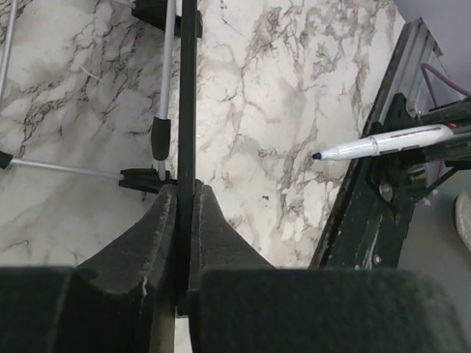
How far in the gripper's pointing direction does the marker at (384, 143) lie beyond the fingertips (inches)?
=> Approx. 1.8 in
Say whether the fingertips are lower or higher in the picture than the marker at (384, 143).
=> Lower
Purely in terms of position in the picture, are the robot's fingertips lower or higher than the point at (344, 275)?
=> Higher
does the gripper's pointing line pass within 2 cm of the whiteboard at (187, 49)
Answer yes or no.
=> No
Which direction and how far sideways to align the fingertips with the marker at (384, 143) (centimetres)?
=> Right 9.2 cm
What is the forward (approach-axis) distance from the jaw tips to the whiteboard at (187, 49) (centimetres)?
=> Approx. 3.6 cm
